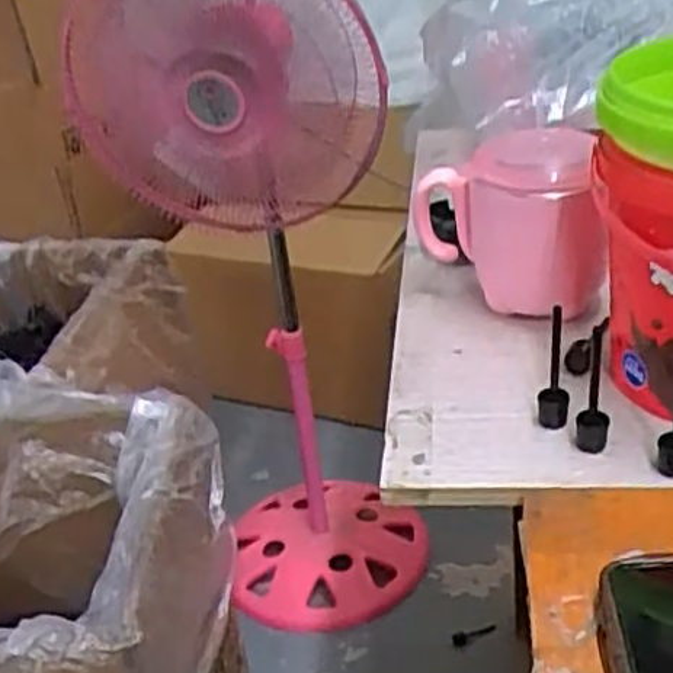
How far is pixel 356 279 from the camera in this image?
150.1 cm

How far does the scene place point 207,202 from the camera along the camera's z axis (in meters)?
1.12

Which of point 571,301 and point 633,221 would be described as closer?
point 633,221

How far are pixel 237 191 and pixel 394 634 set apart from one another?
623 millimetres

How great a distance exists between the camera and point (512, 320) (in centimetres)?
56.1

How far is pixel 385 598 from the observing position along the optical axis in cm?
133.7

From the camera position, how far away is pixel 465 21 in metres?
0.63

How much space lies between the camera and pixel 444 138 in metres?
0.83

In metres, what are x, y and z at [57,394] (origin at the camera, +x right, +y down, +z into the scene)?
(-0.276, 0.058, 0.976)

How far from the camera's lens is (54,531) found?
1.01m

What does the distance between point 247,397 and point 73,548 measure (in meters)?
0.76

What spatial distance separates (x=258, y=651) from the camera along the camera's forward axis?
127.1 centimetres

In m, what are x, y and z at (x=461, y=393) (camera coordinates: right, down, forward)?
(0.065, 0.030, 0.507)

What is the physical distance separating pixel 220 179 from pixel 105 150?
0.497 ft

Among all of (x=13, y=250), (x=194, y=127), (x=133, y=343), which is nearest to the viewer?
(x=194, y=127)

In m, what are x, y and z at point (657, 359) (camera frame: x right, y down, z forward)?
(0.150, 0.011, 0.451)

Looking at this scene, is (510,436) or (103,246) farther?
(103,246)

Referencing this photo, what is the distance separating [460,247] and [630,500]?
0.717 feet

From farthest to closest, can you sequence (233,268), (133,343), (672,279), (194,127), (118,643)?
(233,268)
(133,343)
(194,127)
(118,643)
(672,279)

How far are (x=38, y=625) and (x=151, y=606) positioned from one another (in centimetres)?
8.3

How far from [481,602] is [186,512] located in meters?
0.60

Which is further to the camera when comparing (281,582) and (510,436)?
(281,582)

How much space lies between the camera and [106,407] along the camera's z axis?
966 millimetres
